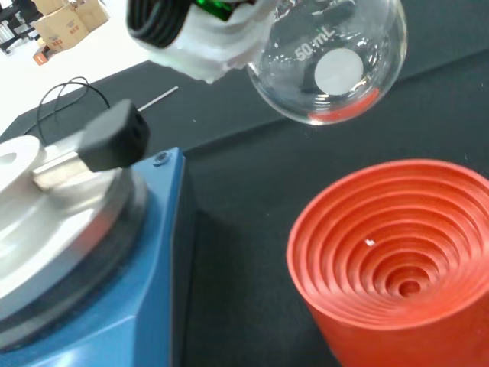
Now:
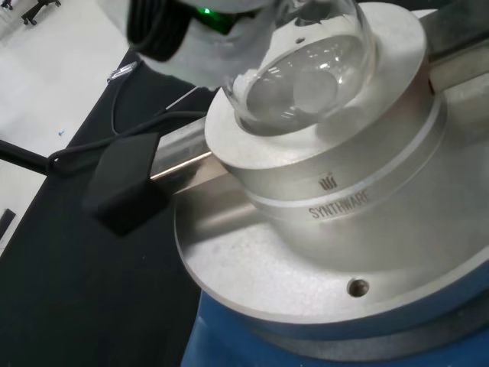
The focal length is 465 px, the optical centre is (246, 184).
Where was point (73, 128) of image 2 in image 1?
out of view
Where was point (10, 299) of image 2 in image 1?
out of view
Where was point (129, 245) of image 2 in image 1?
out of view
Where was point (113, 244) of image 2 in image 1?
out of view
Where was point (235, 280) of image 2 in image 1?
out of view
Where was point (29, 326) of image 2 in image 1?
out of view
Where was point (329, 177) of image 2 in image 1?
out of view
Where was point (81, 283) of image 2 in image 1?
out of view
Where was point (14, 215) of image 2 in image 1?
out of view
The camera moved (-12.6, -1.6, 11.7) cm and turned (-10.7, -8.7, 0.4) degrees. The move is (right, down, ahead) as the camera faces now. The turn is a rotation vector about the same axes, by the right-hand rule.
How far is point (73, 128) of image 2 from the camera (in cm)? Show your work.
Same point in image 1: out of view, so can't triangulate
Depth by eye ~ 287.9 cm
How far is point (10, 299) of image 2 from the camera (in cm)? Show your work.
Same point in image 1: out of view, so can't triangulate
Depth by eye ~ 39.0 cm
